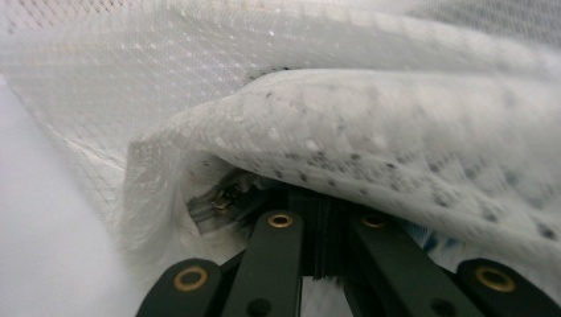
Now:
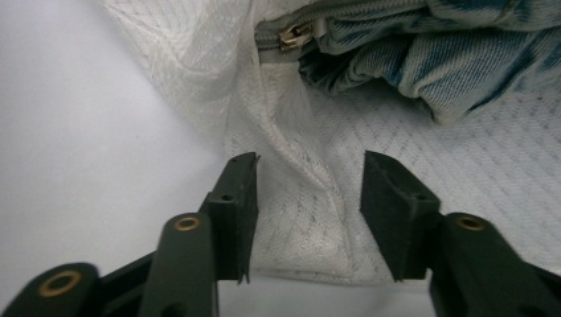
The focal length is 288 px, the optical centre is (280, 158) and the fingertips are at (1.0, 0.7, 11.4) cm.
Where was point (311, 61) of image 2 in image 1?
[250, 221]
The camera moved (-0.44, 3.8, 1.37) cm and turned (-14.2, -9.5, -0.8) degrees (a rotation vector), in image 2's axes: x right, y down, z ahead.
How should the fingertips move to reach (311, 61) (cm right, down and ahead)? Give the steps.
Same point in image 1: (250, 221)
Lens distortion: small
Corrected for the turn = (250, 221) rotated by (14.2, 9.5, 0.8) degrees = (298, 148)
Disparity in y = 148 − 61 = 87 px
Pixels from centre = 148 − 158 = -10 px
Depth = (focal length × move down − pixels from centre × move ahead) ÷ disparity = (288 × 3.8 − (-10) × 1.37) ÷ 87 = (1094.4 − (-13.7)) ÷ 87 = 1108.1 ÷ 87 = 12.7 cm
Right of the camera = (x − centre x) × depth ÷ focal length = (311 − 280) × 12.7 ÷ 288 = 1.4 cm
Down from the camera = (y − centre y) × depth ÷ focal length = (61 − 158) × 12.7 ÷ 288 = -4.3 cm
Offset = (right, down, depth) − fingertips = (1.4, -4.3, 12.7) − (1.0, 0.7, 11.4) = (0.4, -5.0, 1.3) cm
Between the fingers? no
